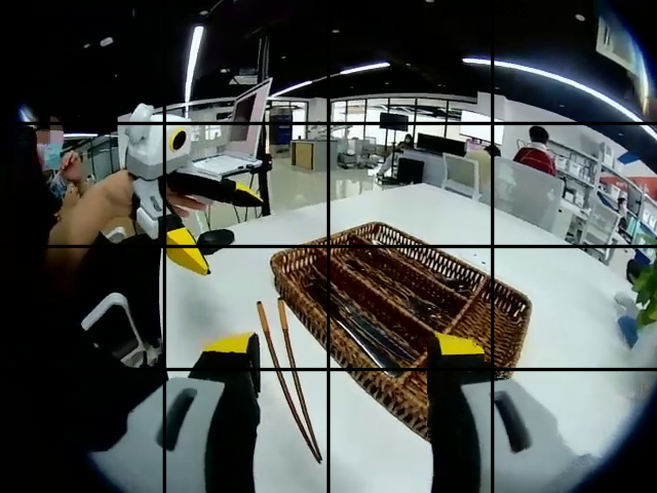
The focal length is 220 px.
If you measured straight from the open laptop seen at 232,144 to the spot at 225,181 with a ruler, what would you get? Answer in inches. 20.6
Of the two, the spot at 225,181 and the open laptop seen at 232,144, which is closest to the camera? spot at 225,181
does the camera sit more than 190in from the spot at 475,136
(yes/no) no
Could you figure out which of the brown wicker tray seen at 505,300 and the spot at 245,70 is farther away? spot at 245,70
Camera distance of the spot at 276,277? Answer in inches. 12.2
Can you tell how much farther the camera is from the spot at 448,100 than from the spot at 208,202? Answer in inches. 145.1
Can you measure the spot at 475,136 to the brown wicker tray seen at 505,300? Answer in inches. 108.4
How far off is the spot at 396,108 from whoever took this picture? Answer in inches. 186.7
